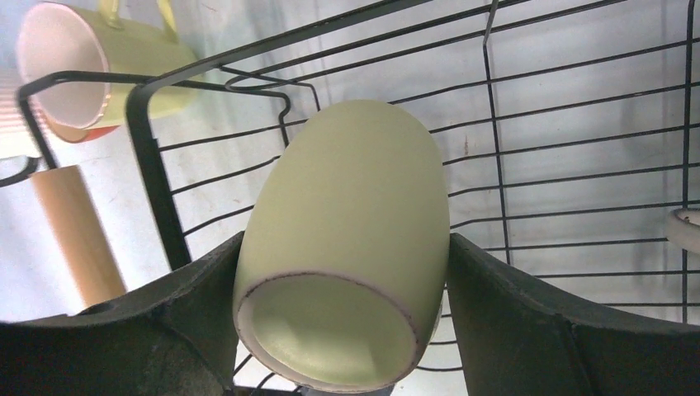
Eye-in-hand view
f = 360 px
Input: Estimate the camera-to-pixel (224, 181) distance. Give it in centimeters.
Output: Its depth is about 36.9 cm.
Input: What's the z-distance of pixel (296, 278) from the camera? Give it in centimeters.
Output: About 9.3 cm.
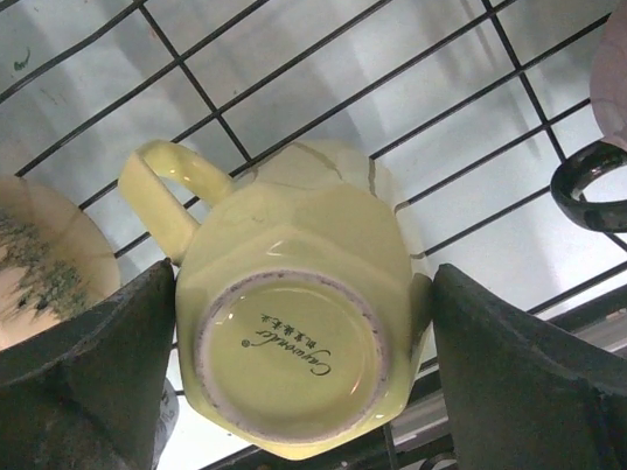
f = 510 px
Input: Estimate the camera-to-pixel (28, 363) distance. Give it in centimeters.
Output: Its depth is about 7.8 cm.
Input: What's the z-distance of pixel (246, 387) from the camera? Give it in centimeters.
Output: About 12.2 cm.
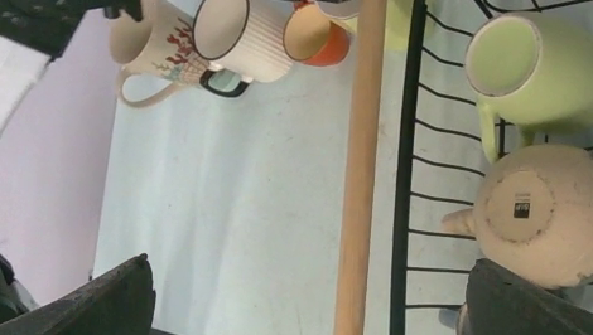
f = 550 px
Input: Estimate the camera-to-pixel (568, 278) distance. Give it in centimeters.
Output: Its depth is about 34.2 cm.
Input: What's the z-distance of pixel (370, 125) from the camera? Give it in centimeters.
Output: About 34.4 cm.
